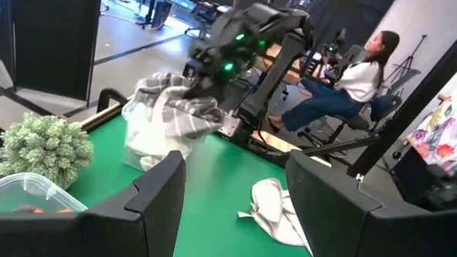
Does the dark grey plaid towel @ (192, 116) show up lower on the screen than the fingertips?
No.
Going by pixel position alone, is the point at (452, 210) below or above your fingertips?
Below.
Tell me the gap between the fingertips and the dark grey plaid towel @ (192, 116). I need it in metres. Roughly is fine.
0.44 m.
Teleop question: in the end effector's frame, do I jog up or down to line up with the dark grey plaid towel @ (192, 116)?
Down.
